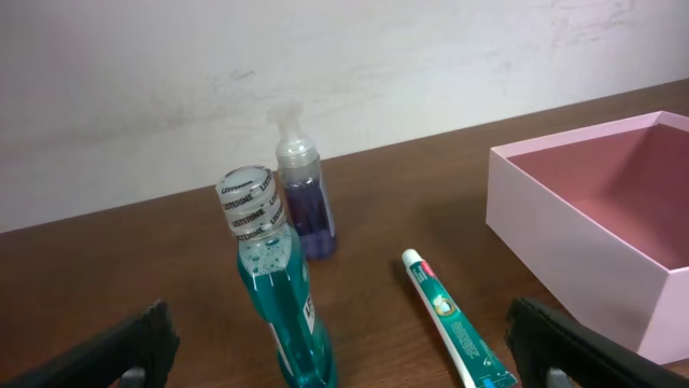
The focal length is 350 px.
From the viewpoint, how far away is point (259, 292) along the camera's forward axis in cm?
18.3

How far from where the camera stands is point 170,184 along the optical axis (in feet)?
1.981

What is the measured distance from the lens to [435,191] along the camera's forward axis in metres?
0.471

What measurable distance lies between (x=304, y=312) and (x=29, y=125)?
58.1 centimetres

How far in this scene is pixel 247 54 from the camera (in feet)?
1.738

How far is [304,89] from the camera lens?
570 mm

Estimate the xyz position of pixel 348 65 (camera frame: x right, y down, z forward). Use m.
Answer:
(0.004, -0.209, 0.564)

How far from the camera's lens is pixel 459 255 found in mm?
355

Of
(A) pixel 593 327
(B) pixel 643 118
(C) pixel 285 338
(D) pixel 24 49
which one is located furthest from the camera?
(D) pixel 24 49

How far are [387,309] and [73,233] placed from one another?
0.521 metres

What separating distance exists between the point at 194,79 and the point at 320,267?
0.363 m

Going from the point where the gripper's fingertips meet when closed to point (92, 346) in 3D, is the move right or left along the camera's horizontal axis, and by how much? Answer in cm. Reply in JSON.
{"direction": "left", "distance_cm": 4.8}

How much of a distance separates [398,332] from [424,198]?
210 millimetres

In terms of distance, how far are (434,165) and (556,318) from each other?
0.474 m

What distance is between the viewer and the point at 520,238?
330 millimetres

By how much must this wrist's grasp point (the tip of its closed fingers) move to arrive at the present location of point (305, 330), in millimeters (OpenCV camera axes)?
(-22, 44, 105)

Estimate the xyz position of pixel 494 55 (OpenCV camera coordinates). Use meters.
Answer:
(0.256, -0.239, 0.597)

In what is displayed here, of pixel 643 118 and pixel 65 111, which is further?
pixel 65 111

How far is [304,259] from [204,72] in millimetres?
437

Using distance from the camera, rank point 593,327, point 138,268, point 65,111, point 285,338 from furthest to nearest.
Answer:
1. point 65,111
2. point 138,268
3. point 593,327
4. point 285,338

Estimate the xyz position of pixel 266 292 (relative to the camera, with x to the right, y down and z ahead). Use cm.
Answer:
(-4.2, 5.1, 18.3)

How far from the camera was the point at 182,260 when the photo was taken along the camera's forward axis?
1.414 ft

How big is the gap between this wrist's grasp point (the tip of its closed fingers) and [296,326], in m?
0.111

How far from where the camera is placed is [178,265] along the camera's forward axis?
16.57 inches

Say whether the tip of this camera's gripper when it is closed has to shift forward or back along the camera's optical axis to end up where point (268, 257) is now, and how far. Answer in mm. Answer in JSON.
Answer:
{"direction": "forward", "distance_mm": 94}

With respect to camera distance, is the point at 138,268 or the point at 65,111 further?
the point at 65,111

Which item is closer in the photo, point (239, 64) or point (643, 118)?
point (643, 118)
